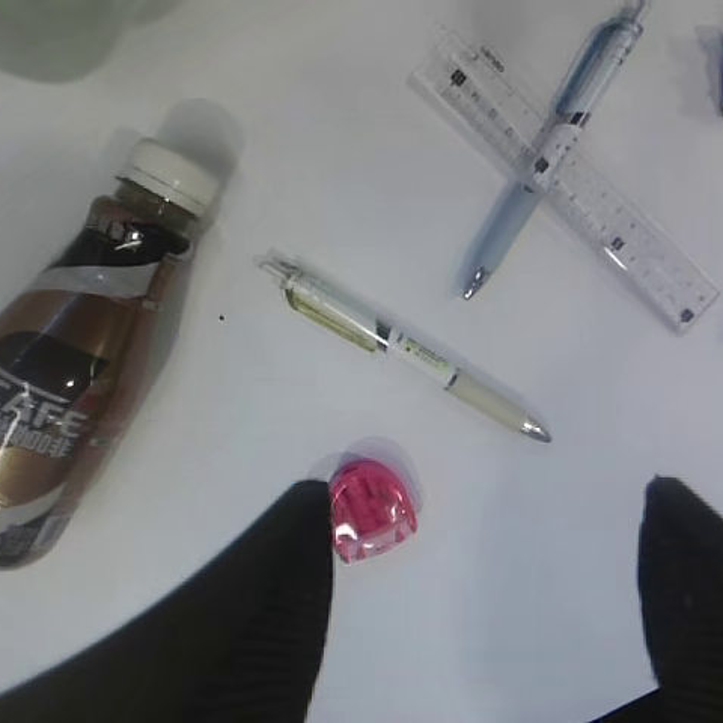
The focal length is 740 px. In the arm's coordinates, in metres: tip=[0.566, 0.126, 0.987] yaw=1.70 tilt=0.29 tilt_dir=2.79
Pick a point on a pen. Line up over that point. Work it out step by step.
Pen: pixel (404, 347)
Where the gripper would land: (416, 355)
Error right in the picture ≈ -0.006 m
Error up in the picture ≈ 0.004 m
Picture right, in the arm's axes = (cos(yaw), sin(yaw)) = (cos(1.70), sin(1.70)) = (-0.129, 0.992)
Picture up, in the arm's axes = (-sin(yaw), cos(yaw)) = (-0.992, -0.129)
Move = error right * picture right + error up * picture up = -0.006 * (-0.129, 0.992) + 0.004 * (-0.992, -0.129) = (-0.003, -0.006) m
Goal = tip + move = (0.566, 0.126) + (-0.003, -0.006) = (0.563, 0.120) m
Distance to move = sqrt((-0.003)^2 + (-0.006)^2) = 0.007 m
Lined up to begin with (within 0.02 m)? 0.007 < 0.02, so yes
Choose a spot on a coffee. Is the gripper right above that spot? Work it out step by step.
Coffee: pixel (80, 392)
Where the gripper would land: (416, 355)
Error right in the picture ≈ -0.122 m
Error up in the picture ≈ -0.005 m
Picture right, in the arm's axes = (cos(yaw), sin(yaw)) = (cos(1.70), sin(1.70)) = (-0.129, 0.992)
Picture up, in the arm's axes = (-sin(yaw), cos(yaw)) = (-0.992, -0.129)
Move = error right * picture right + error up * picture up = -0.122 * (-0.129, 0.992) + (-0.005) * (-0.992, -0.129) = (0.021, -0.120) m
Goal = tip + move = (0.566, 0.126) + (0.021, -0.120) = (0.587, 0.006) m
Distance to move = sqrt(0.021^2 + (-0.120)^2) = 0.122 m
Lined up (within 0.02 m)? 0.122 >= 0.02, so no
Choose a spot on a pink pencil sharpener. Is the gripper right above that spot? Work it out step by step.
Pink pencil sharpener: pixel (371, 509)
Where the gripper would land: (416, 355)
Error right in the picture ≈ -0.021 m
Error up in the picture ≈ -0.066 m
Picture right, in the arm's axes = (cos(yaw), sin(yaw)) = (cos(1.70), sin(1.70)) = (-0.129, 0.992)
Picture up, in the arm's axes = (-sin(yaw), cos(yaw)) = (-0.992, -0.129)
Move = error right * picture right + error up * picture up = -0.021 * (-0.129, 0.992) + (-0.066) * (-0.992, -0.129) = (0.068, -0.012) m
Goal = tip + move = (0.566, 0.126) + (0.068, -0.012) = (0.634, 0.114) m
Distance to move = sqrt(0.068^2 + (-0.012)^2) = 0.069 m
Lined up (within 0.02 m)? 0.069 >= 0.02, so no
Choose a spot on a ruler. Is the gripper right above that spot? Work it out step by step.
Ruler: pixel (570, 181)
Where the gripper would land: (416, 355)
Error right in the picture ≈ 0.067 m
Error up in the picture ≈ 0.076 m
Picture right, in the arm's axes = (cos(yaw), sin(yaw)) = (cos(1.70), sin(1.70)) = (-0.129, 0.992)
Picture up, in the arm's axes = (-sin(yaw), cos(yaw)) = (-0.992, -0.129)
Move = error right * picture right + error up * picture up = 0.067 * (-0.129, 0.992) + 0.076 * (-0.992, -0.129) = (-0.084, 0.057) m
Goal = tip + move = (0.566, 0.126) + (-0.084, 0.057) = (0.482, 0.183) m
Distance to move = sqrt((-0.084)^2 + 0.057^2) = 0.102 m
Lined up (within 0.02 m)? 0.102 >= 0.02, so no
